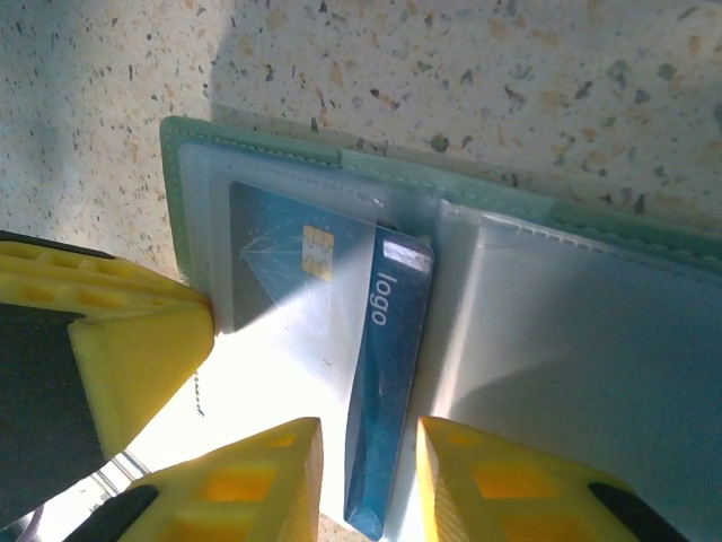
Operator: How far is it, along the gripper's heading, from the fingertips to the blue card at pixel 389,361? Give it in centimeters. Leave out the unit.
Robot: 0.9
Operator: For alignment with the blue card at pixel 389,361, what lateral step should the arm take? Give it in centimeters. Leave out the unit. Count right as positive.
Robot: 0.4
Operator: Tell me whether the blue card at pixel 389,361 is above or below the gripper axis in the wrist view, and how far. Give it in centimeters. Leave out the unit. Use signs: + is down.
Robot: -1.4
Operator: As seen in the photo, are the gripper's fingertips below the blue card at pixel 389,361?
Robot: yes
